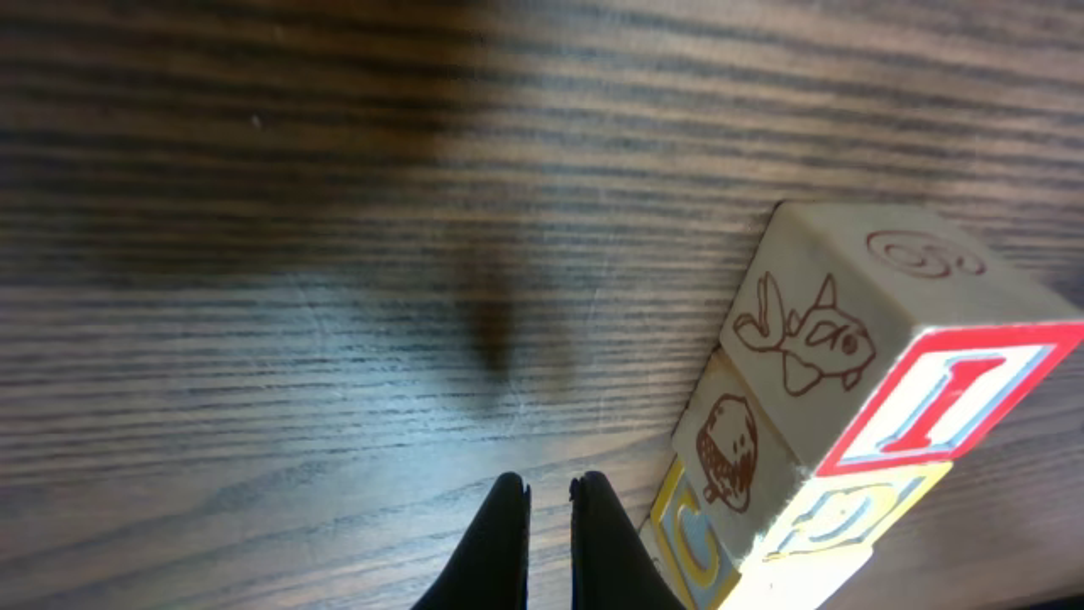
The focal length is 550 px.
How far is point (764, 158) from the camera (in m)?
0.080
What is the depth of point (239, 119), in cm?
6.0
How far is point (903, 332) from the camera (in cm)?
6.5
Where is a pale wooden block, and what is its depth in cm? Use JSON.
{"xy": [893, 336], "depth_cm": 6.7}
